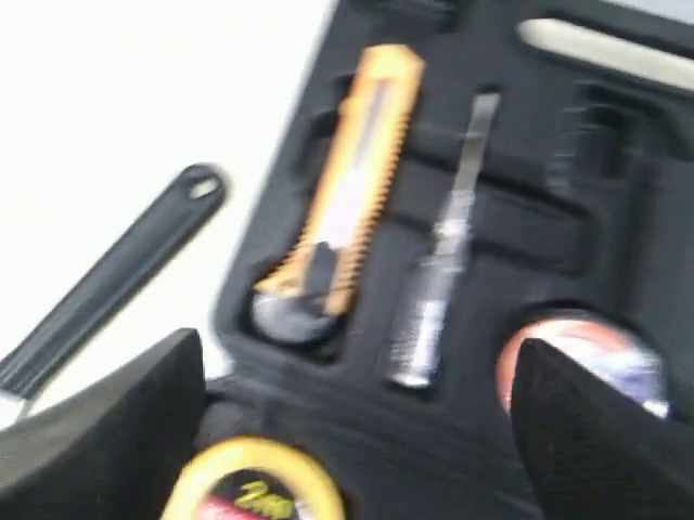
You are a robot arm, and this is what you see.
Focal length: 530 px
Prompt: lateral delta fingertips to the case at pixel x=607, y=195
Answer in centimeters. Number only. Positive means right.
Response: +11.5

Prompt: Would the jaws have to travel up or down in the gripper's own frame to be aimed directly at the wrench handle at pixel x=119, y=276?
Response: down

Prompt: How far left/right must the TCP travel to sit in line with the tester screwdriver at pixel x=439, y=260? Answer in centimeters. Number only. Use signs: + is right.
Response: +3.8

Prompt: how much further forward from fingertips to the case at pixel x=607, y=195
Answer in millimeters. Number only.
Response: 127

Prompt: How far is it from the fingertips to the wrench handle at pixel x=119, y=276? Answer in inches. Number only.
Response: 6.0

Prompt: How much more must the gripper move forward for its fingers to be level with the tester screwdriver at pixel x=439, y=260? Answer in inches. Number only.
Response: 4.0

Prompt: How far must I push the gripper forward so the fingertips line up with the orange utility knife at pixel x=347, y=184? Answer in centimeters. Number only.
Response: 12.6

